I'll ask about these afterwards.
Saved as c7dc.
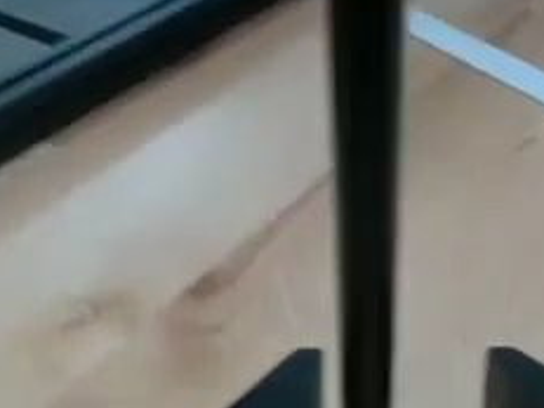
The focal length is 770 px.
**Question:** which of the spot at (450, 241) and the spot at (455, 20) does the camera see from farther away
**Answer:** spot at (455, 20)

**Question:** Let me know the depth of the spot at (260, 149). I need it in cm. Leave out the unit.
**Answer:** 26.2

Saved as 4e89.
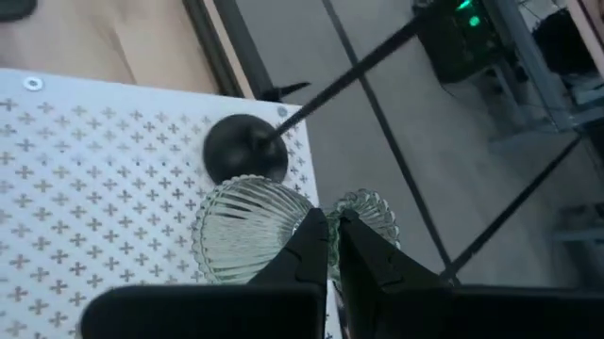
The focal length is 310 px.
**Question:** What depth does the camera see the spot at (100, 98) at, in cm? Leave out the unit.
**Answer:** 19.9

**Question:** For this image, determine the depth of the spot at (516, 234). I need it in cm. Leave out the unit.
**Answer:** 241.1

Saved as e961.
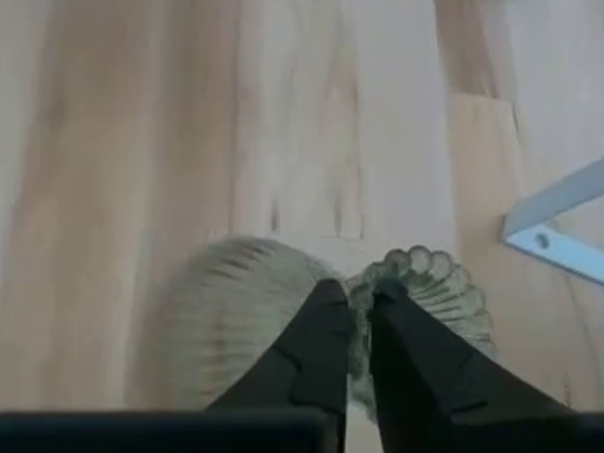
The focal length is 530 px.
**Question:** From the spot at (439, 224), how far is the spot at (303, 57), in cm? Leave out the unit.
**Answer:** 9.6

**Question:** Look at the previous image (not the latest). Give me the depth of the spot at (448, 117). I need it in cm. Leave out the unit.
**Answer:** 235.2

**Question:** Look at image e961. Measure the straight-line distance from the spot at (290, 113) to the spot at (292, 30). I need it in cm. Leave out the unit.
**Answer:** 4.4

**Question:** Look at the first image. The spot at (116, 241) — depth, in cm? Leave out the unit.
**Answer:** 23.7

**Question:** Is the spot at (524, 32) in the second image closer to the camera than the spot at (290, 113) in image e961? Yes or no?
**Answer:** No

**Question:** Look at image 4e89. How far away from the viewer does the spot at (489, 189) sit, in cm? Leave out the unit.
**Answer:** 237.4

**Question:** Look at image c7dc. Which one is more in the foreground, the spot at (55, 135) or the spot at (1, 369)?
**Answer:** spot at (1, 369)

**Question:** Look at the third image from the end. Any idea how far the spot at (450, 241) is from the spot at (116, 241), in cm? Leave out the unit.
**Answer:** 10.1

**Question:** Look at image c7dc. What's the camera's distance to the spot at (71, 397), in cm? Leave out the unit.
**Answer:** 19.8

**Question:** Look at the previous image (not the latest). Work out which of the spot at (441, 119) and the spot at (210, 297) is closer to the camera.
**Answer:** spot at (210, 297)

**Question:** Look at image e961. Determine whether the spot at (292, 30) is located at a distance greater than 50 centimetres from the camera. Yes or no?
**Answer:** No

